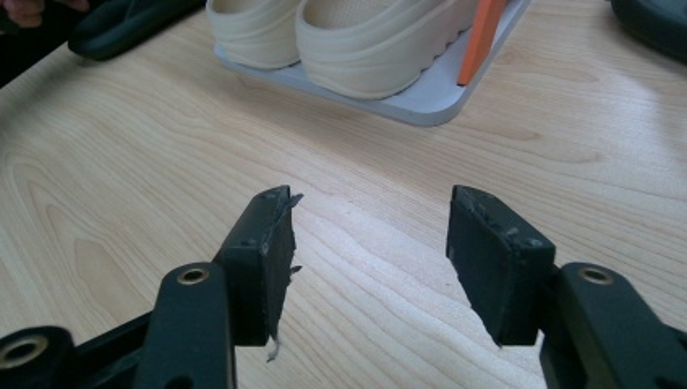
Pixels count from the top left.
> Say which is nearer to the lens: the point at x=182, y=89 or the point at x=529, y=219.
The closer one is the point at x=529, y=219.
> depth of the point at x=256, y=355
Estimated at 18.0 centimetres.
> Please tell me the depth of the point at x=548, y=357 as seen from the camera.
It's 6.8 centimetres away.
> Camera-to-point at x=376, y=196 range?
It's 21.3 centimetres away.
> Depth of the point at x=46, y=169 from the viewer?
Maybe 31.4 centimetres.
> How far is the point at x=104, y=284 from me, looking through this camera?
Roughly 22.9 centimetres.
